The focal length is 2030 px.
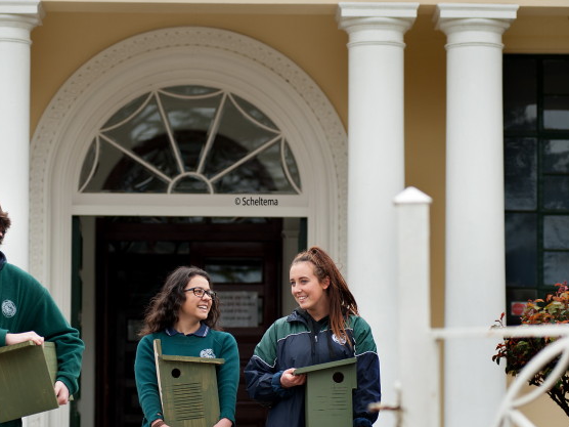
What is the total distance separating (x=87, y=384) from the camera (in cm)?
1975

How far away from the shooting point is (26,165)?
15.0 meters

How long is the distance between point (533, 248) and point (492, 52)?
303 centimetres

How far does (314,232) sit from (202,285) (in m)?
7.92

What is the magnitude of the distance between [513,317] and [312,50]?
2.90 metres

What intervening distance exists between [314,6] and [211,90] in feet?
8.97

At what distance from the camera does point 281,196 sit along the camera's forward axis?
1775cm

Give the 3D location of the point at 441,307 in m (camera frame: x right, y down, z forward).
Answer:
(1.36, 0.81, 17.55)

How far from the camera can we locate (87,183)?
17619 millimetres

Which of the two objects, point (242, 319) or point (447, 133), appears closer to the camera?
point (447, 133)

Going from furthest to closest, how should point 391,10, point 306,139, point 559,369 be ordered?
point 306,139 → point 391,10 → point 559,369

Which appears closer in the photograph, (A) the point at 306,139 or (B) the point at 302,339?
(B) the point at 302,339

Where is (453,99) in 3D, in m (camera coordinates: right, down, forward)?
(1.27, -0.85, 15.23)

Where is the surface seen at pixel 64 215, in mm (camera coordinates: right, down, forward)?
(-1894, 18, 17490)

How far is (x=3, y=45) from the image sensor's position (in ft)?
48.8

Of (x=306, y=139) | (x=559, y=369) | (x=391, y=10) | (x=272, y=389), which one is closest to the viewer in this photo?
(x=559, y=369)

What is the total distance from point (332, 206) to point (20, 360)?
9293mm

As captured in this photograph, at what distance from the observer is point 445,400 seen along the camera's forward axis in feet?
49.5

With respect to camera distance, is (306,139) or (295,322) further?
(306,139)

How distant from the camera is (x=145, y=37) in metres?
17.5

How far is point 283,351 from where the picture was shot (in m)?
9.43

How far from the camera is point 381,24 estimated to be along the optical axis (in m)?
15.0

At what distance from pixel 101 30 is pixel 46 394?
9478mm
